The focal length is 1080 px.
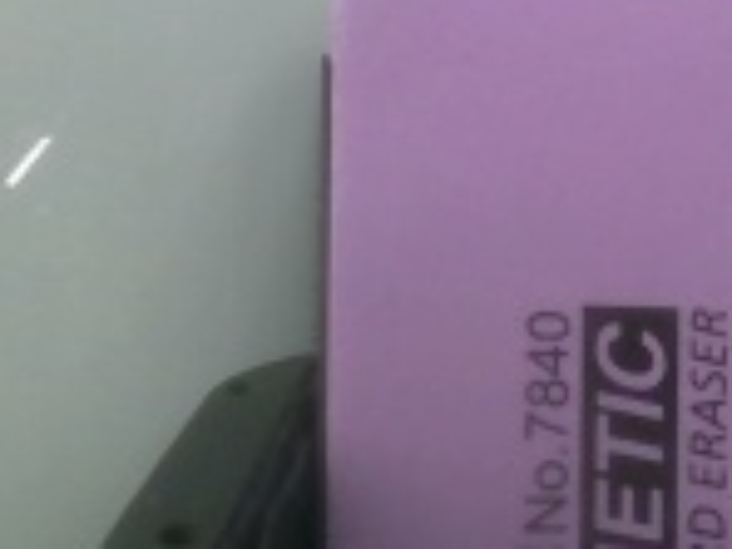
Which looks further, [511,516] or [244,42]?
[244,42]

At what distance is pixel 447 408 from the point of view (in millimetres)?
78

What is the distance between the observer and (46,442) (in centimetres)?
9.4

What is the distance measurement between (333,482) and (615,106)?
0.119 feet

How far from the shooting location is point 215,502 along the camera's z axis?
0.07m

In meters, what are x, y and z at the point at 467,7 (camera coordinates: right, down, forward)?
(0.008, -0.021, 0.085)

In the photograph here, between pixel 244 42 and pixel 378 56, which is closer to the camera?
pixel 378 56

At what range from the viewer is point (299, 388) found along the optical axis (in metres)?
0.09

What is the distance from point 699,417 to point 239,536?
3.5 cm

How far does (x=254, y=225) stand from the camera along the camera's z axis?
0.10m

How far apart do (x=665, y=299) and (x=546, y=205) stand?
0.01m

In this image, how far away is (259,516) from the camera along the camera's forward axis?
7.1 centimetres

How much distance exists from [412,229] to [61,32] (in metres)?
0.04

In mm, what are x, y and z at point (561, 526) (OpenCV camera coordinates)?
(14, 18, 75)

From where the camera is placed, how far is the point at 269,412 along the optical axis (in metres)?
0.08

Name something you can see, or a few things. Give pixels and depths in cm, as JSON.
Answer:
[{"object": "purple eraser", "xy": [605, 422], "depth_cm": 7.7}]

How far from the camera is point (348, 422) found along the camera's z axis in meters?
0.08

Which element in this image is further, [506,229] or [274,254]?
[274,254]
